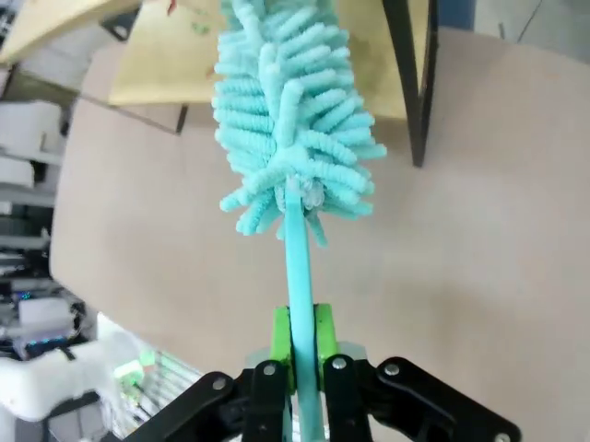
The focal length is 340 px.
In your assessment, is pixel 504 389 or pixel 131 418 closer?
pixel 504 389

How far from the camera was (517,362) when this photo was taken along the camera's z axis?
1.074 ft

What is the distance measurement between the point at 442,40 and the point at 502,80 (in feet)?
0.337

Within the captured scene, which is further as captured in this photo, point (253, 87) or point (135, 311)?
point (135, 311)

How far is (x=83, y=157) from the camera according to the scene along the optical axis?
2.296 ft

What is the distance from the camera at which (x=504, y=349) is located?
338mm

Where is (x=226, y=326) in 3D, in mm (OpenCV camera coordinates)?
(-97, 147, 499)

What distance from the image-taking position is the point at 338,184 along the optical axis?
147 millimetres

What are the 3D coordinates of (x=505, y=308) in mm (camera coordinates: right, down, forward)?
(261, 93, 341)

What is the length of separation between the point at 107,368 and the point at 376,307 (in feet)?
2.021

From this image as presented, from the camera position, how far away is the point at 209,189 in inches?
20.12

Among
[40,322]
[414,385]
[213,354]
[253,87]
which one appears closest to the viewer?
[414,385]

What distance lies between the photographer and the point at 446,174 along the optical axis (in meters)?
0.384

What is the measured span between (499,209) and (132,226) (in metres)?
0.620

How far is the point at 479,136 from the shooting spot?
0.360 m

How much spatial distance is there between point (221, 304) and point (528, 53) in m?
0.576

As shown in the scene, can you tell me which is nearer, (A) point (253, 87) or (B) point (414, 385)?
(B) point (414, 385)

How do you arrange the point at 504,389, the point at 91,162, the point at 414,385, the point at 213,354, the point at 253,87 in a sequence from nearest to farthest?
the point at 414,385 → the point at 253,87 → the point at 504,389 → the point at 213,354 → the point at 91,162

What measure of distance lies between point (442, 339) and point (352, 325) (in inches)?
4.88

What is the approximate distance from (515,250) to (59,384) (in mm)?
818

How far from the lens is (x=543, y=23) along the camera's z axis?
0.851 metres

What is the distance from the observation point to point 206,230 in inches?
20.33

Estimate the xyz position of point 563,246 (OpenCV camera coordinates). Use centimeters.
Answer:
(32.7, 1.8, 30.5)
